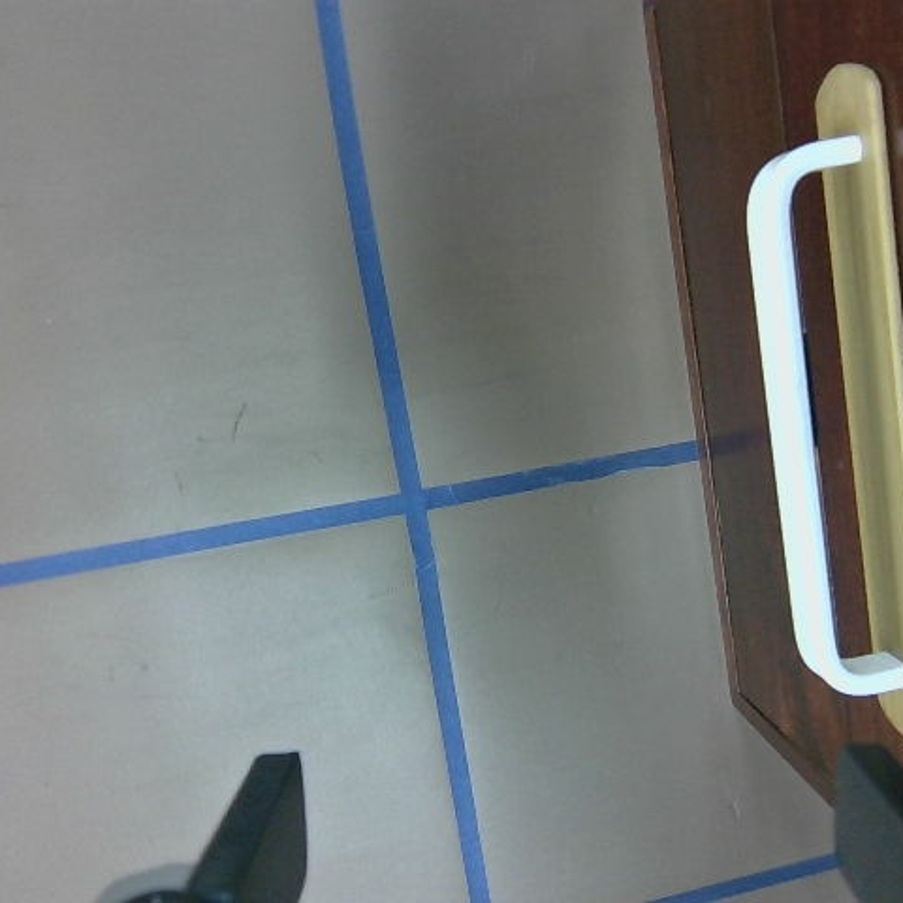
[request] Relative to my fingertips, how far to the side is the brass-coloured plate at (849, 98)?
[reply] right: 3.4 in
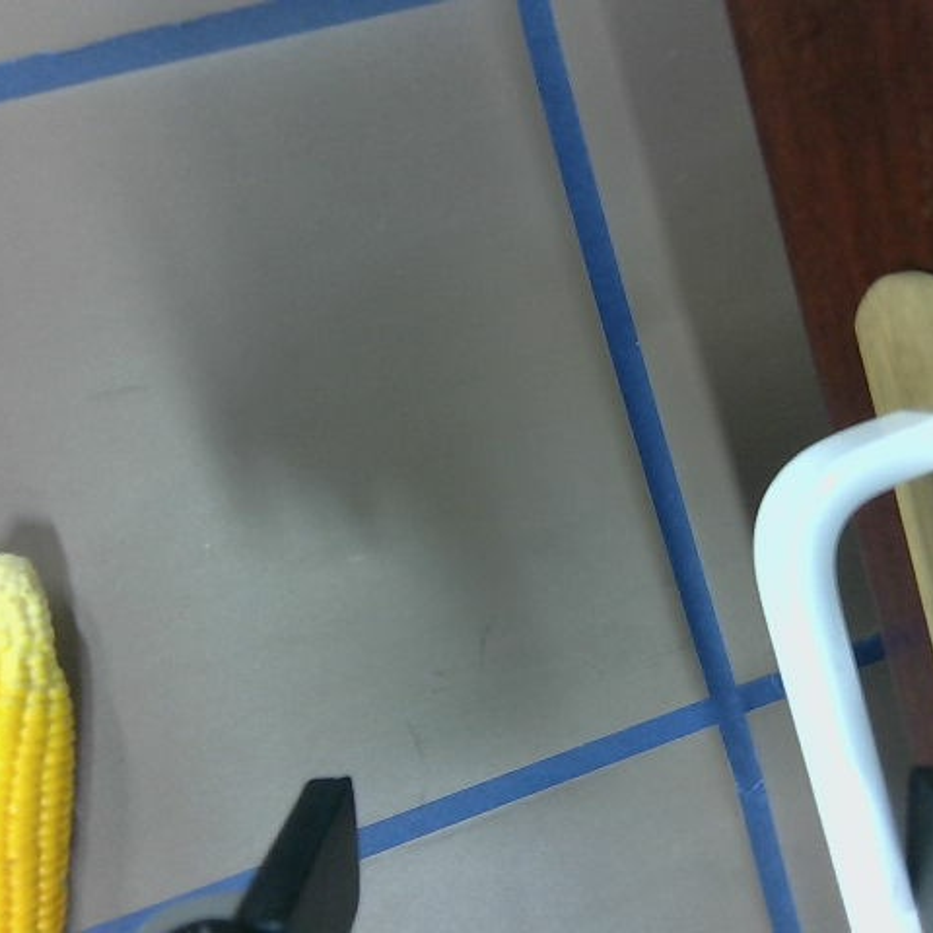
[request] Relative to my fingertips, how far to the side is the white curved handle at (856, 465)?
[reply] right: 1.4 in
